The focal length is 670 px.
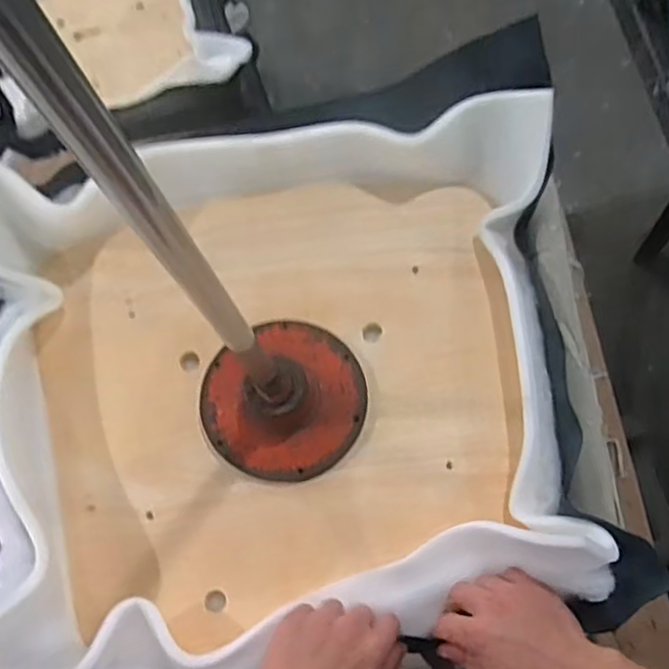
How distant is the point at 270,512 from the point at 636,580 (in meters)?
0.316

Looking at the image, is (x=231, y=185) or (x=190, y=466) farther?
(x=231, y=185)

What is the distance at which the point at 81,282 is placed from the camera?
709 mm

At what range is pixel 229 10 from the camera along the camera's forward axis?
1.962 m

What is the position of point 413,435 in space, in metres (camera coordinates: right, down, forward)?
(0.074, 0.095, 0.606)

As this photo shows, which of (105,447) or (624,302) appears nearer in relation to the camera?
(105,447)

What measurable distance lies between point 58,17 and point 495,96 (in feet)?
4.461

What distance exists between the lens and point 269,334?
63.7 centimetres

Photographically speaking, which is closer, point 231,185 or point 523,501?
point 523,501

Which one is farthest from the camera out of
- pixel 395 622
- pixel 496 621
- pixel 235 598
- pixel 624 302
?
pixel 624 302

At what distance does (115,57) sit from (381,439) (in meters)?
1.338

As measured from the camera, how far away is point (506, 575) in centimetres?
49.5

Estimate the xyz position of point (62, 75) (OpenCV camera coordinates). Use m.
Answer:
(-0.083, -0.077, 0.249)

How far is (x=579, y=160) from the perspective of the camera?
2.103 meters

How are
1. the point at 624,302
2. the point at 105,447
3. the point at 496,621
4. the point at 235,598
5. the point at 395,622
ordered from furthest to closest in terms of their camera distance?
the point at 624,302 → the point at 105,447 → the point at 235,598 → the point at 395,622 → the point at 496,621

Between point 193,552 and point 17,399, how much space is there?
200 millimetres

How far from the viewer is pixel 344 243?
686 mm

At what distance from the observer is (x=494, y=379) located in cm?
62.3

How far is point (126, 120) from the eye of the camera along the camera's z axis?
165.1cm

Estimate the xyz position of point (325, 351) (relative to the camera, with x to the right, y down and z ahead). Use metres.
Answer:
(-0.005, 0.021, 0.635)

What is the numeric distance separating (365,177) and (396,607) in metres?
0.403

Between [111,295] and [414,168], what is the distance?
31.0cm

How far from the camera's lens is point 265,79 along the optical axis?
2.225m
